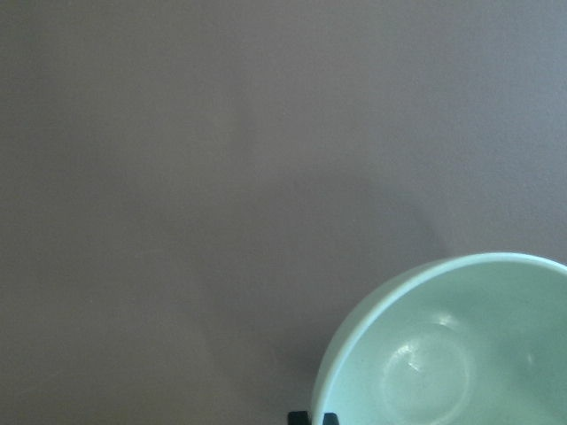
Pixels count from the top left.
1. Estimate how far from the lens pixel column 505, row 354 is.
19.5 cm
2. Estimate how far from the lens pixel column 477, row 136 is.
22.6 cm
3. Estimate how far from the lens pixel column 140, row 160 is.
20.5 cm
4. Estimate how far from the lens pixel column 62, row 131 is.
19.9 cm
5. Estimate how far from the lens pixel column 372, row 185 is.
22.0 cm
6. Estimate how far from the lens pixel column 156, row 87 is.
20.3 cm
